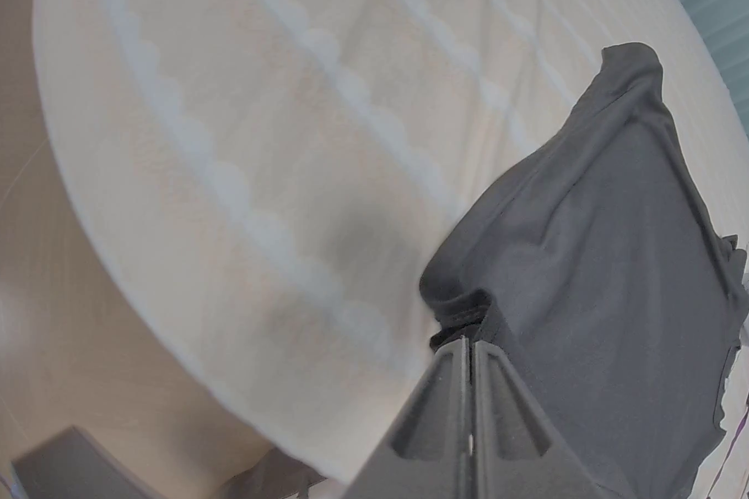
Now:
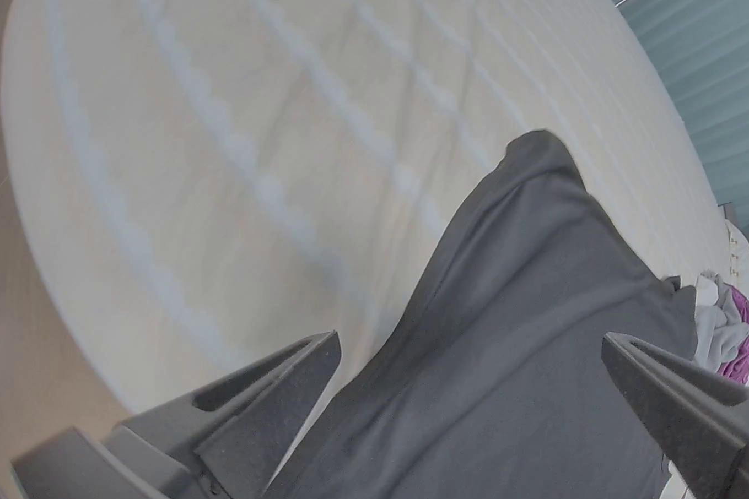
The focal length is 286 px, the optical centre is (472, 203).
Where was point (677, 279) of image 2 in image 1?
[734, 239]
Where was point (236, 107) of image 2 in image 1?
[313, 7]
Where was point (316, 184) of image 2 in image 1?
[403, 86]
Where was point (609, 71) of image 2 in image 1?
[659, 26]
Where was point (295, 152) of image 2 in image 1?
[380, 53]
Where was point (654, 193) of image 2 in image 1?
[708, 151]
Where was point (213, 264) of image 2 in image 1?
[285, 162]
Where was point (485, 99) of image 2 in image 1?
[557, 31]
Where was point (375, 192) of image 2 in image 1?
[463, 101]
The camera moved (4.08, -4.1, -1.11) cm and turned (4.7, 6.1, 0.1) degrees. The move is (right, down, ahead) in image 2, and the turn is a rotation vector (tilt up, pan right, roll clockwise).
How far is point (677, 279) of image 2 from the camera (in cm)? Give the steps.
Match in image 1: (734, 239)
Lens distortion: too large to triangulate
Depth: about 43.5 cm
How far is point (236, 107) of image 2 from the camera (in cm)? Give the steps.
Match in image 1: (313, 7)
Lens distortion: too large to triangulate
Depth: about 13.8 cm
